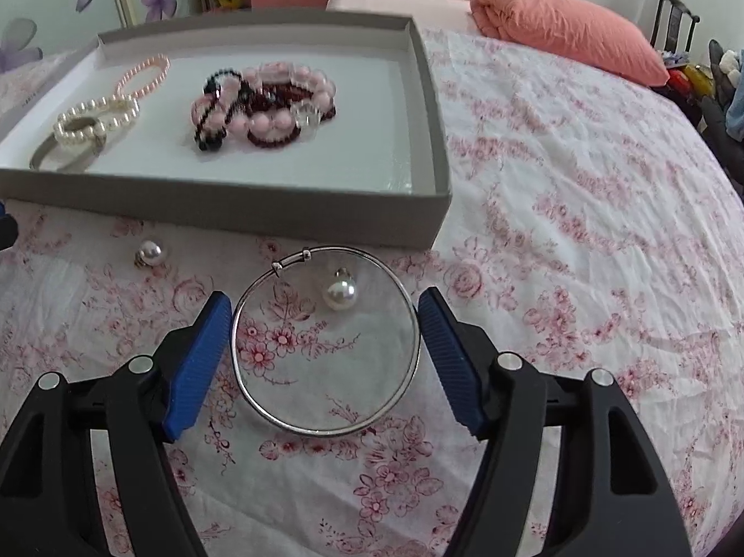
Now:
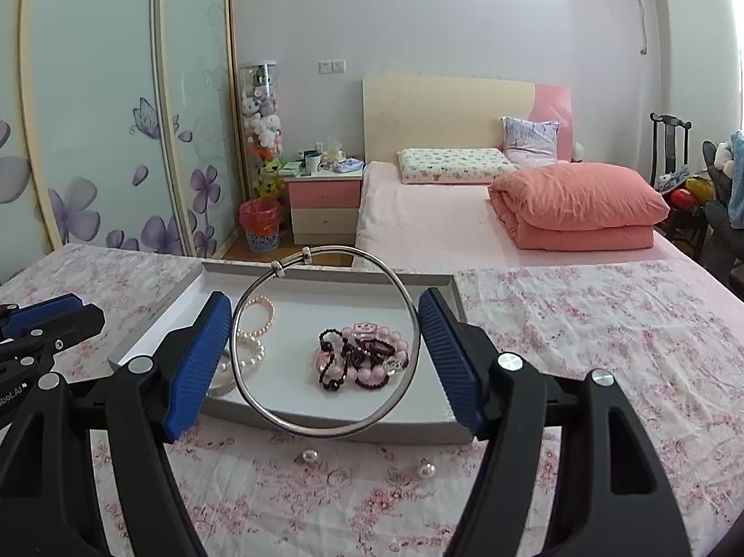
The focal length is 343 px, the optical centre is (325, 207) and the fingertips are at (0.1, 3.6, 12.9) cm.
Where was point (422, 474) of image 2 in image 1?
[333, 302]
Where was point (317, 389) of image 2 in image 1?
[191, 151]
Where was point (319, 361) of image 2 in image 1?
[198, 109]
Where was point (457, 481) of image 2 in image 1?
[398, 326]
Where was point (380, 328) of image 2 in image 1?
[297, 67]
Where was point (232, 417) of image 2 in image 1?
[77, 204]
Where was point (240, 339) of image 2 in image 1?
[116, 103]
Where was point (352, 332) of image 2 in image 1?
[257, 74]
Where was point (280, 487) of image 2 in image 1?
[109, 310]
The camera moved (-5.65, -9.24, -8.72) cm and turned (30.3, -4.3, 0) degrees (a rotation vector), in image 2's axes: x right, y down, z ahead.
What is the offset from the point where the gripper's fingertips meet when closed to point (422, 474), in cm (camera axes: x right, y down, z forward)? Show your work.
Same point in image 1: (333, 302)
Lens distortion: too large to triangulate
Depth by eye ~ 17.9 cm
Right of the camera ~ 6.8 cm
Down from the camera ~ 18.8 cm
From the fingertips = (right, down, depth) - fingertips = (6.8, 18.8, 17.9) - (0.1, 3.6, 12.9) = (6.7, 15.2, 5.0) cm
Is that point where the fingertips would close? no
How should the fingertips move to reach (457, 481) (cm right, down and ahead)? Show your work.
Same point in image 1: (398, 326)
Lens distortion: too large to triangulate
Depth by eye ~ 16.8 cm
Right of the camera ~ 9.2 cm
Down from the camera ~ 19.2 cm
From the fingertips = (right, down, depth) - fingertips = (9.2, 19.2, 16.8) - (0.1, 3.6, 12.9) = (9.1, 15.6, 3.9) cm
Is that point where the fingertips would close? no
